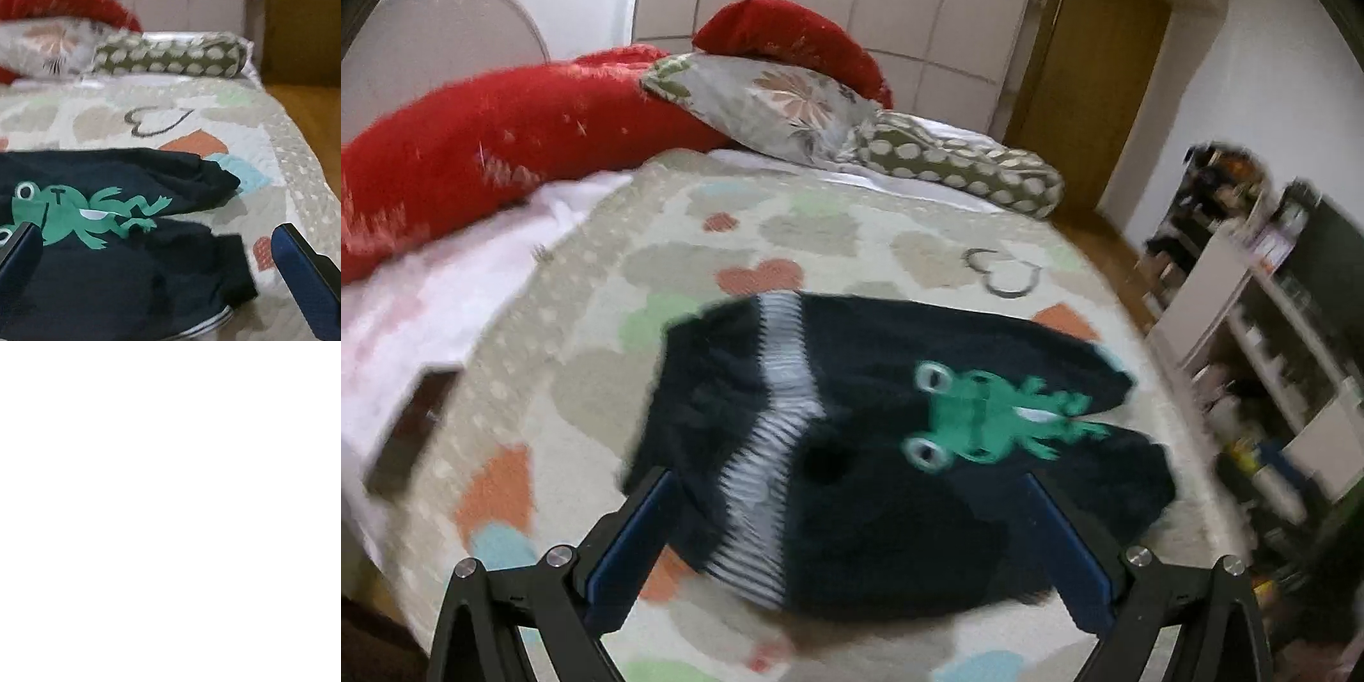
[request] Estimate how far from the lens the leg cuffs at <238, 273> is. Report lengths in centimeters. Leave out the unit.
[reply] 21.0
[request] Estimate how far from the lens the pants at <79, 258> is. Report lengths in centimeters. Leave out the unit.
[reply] 25.4
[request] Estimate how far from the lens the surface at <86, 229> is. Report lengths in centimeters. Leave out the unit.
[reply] 28.1
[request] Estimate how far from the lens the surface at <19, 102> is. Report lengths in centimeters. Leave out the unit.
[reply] 57.6
